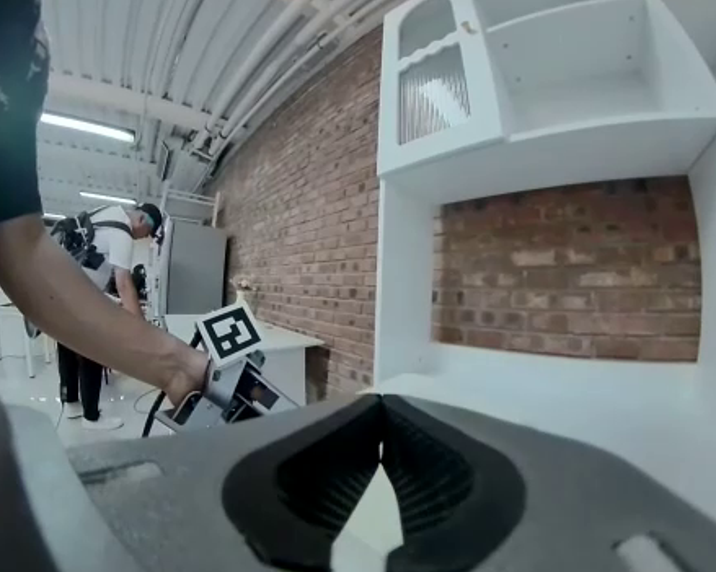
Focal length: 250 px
Question: how much farther is the point at [188, 105] compared to the point at [276, 69]
Answer: 78.5 centimeters.

Question: Please report the distance between the lens and the point at [509, 289].
Answer: 61.1 centimeters.

Question: Hey, which is nearer the camera, the point at [371, 93] or the point at [498, 289]?
Answer: The point at [498, 289].

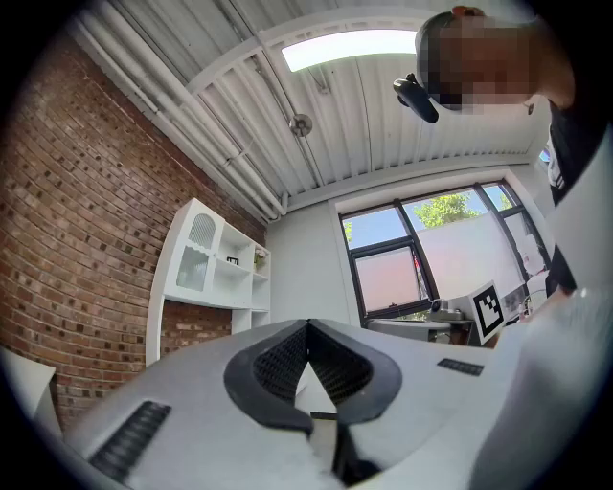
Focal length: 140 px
Question: Please report the distance between the lens and the point at [359, 149].
Answer: 163.1 centimeters.

Question: Hey, which is nearer the camera, the point at [375, 254] or the point at [353, 127]?
Answer: The point at [353, 127].

